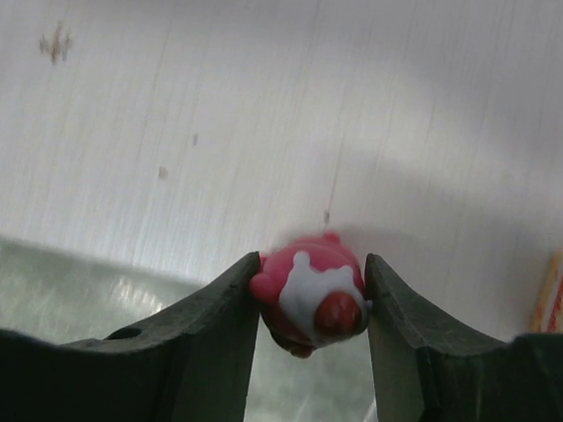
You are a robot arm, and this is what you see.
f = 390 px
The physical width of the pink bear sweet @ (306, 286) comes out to 0.035 m.
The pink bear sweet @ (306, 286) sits 0.117 m from the camera.
